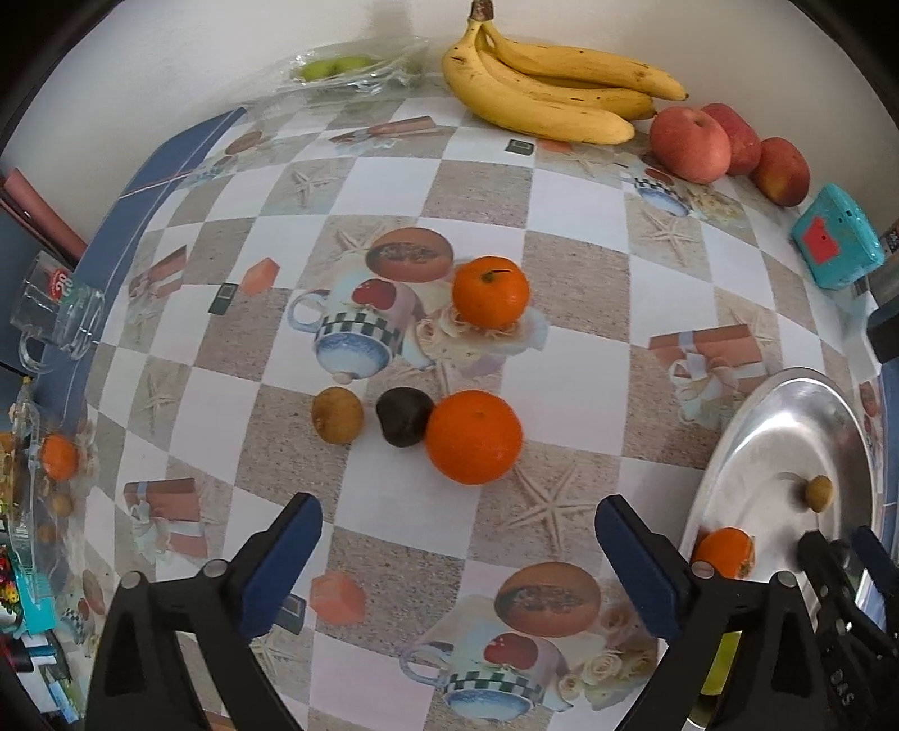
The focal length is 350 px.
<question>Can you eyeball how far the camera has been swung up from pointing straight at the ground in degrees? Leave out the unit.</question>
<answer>19</answer>
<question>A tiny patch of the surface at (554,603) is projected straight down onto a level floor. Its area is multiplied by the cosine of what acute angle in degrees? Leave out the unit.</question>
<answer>1</answer>
